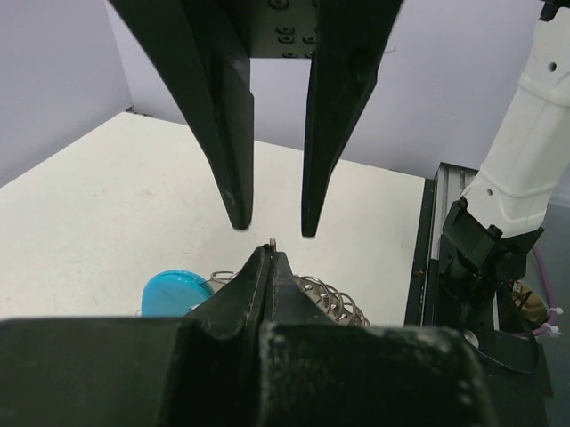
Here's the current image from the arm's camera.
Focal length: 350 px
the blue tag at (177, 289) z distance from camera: 173mm
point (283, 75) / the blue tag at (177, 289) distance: 601mm
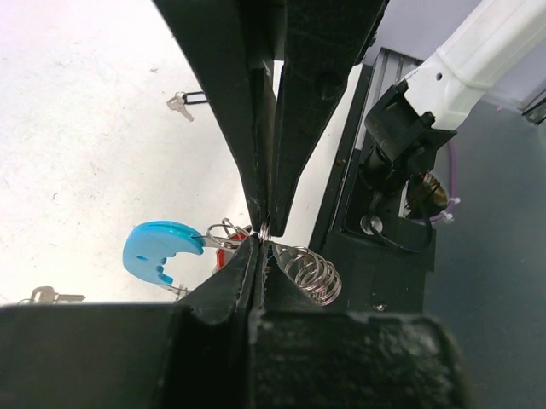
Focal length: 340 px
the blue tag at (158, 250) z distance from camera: 188mm
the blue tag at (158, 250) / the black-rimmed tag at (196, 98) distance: 383mm
